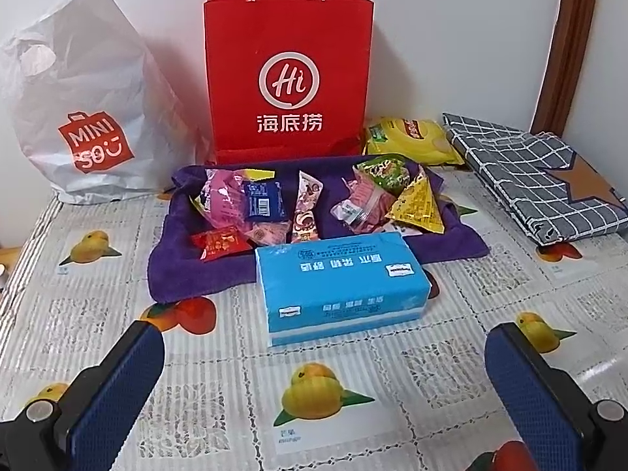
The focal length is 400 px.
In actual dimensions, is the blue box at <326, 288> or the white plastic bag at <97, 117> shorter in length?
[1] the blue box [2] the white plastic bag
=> 1
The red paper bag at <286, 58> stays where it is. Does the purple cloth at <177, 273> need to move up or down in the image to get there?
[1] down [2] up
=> 2
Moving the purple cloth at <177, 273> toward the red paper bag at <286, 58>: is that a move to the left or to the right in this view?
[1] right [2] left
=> 1
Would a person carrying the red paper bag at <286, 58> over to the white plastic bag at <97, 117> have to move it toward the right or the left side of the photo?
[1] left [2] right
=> 1
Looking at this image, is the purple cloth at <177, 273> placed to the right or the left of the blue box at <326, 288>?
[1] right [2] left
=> 2
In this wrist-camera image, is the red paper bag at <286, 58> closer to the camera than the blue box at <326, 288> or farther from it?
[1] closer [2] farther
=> 2
